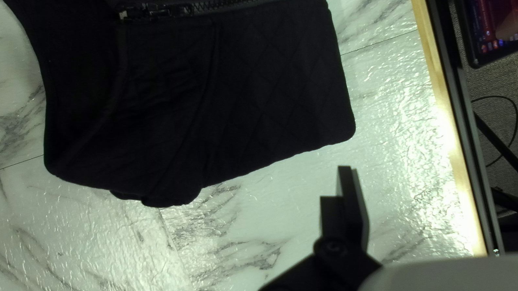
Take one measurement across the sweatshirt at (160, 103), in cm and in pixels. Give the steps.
Physical size: about 27.8 cm
Endpoints: (46, 103), (350, 103)
Apparent size = 350 - 46 = 304 px
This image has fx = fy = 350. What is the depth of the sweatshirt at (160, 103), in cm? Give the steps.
Depth = focal length * physical size / apparent size = 350 * 27.8 / 304 = 32.0 cm
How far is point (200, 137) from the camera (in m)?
0.33
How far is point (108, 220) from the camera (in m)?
0.36
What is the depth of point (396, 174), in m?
0.38
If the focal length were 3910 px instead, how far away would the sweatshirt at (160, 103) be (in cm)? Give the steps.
Depth = focal length * physical size / apparent size = 3910 * 27.8 / 304 = 357.6 cm
